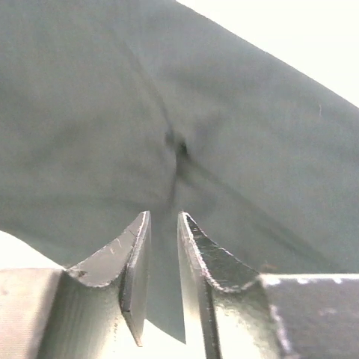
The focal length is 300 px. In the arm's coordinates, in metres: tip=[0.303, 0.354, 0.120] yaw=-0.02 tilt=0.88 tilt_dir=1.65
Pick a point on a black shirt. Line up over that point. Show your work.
Black shirt: at (257, 149)
Going straight down, the gripper lands at: (178, 204)
Error right in the image: about 0.066 m
Error up in the image: about 0.046 m
Image right, in the arm's axes = (cos(yaw), sin(yaw)) = (cos(-0.02), sin(-0.02)) = (1.000, -0.020)
Image up, in the arm's axes = (-sin(yaw), cos(yaw)) = (0.020, 1.000)
Move = error right * image right + error up * image up = 0.066 * (1.000, -0.020) + 0.046 * (0.020, 1.000) = (0.067, 0.045) m
New position = tip + move = (0.303, 0.354) + (0.067, 0.045) = (0.370, 0.399) m
Distance to move = sqrt(0.067^2 + 0.045^2) = 0.081 m
Lined up before the move (within 0.02 m)? 0.081 >= 0.02, so no
